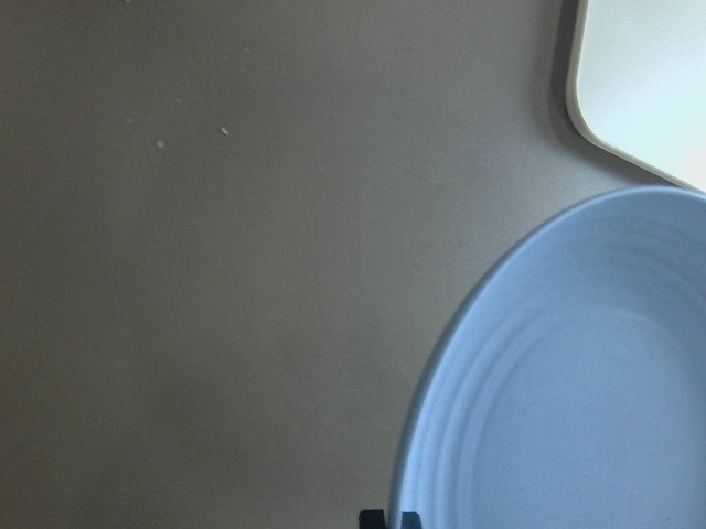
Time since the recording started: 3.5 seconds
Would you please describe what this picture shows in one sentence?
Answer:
A light blue round dish and the rounded corner of a white object are partly in view on a plain greyish-brown surface with a few small specks on it.
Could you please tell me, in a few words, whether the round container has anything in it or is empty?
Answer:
Empty, as far as visible
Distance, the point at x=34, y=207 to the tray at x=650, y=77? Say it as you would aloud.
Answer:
thirty-nine centimetres
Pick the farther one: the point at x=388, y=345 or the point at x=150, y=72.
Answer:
the point at x=388, y=345
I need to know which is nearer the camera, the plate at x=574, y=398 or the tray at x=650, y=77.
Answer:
the plate
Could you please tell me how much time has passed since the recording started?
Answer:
3.5 seconds have passed since the recording started.
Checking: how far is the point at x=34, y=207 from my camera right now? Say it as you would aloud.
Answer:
twenty centimetres
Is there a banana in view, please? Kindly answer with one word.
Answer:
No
